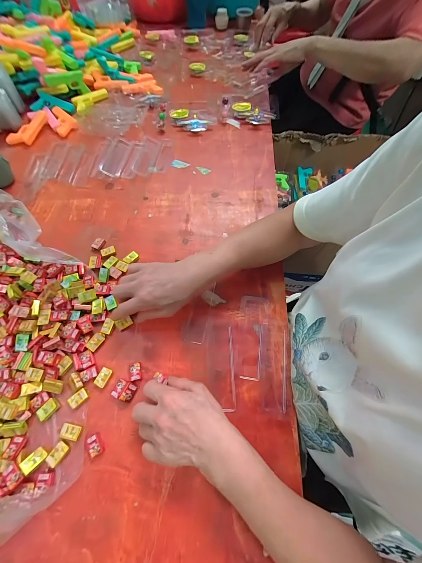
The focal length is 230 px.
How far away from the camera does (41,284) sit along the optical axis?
0.390 metres

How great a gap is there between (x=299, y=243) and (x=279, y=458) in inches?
12.18

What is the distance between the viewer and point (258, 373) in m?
0.343

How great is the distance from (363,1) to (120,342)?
3.660ft

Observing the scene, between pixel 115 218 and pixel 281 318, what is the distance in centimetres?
39.2

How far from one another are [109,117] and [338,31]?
759mm

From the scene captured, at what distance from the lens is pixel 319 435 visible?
29.9 centimetres

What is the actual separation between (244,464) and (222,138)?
68.4 centimetres

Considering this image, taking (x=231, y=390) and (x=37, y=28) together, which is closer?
(x=231, y=390)

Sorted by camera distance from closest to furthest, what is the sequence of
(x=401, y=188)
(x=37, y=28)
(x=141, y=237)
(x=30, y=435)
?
1. (x=401, y=188)
2. (x=30, y=435)
3. (x=141, y=237)
4. (x=37, y=28)

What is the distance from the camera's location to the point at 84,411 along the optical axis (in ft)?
1.055

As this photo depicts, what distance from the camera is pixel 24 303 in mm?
371

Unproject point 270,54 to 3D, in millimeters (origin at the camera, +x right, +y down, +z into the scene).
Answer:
(159, -602, 603)

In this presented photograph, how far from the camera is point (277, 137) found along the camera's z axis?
79.0 cm

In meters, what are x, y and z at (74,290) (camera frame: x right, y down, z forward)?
(-0.227, 0.015, 0.377)

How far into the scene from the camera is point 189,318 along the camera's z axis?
38.1cm

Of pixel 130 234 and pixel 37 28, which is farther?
pixel 37 28

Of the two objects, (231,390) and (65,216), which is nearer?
(231,390)

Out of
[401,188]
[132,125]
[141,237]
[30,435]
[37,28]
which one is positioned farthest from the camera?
[37,28]

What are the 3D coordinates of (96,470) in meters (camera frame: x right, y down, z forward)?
(-0.147, 0.243, 0.292)

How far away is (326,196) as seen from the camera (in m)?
0.310

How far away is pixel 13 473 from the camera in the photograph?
11.09 inches

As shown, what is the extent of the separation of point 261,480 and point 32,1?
1415 mm
